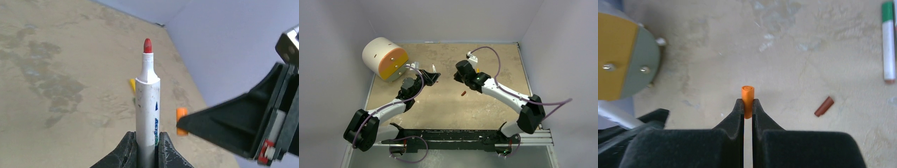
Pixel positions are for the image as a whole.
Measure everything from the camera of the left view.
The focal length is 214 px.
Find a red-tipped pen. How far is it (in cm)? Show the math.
Pixel: (148, 98)
Opposite edges: (135, 127), (158, 127)
Apparent span = 158 - 135 = 23 px
Actual span ≈ 1.2 cm
Distance = focal length · actual span / apparent span = 214 · 1.2 / 23 = 11.2 cm
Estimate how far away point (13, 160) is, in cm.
26.1
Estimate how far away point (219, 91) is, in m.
0.79
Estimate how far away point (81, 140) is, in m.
0.34
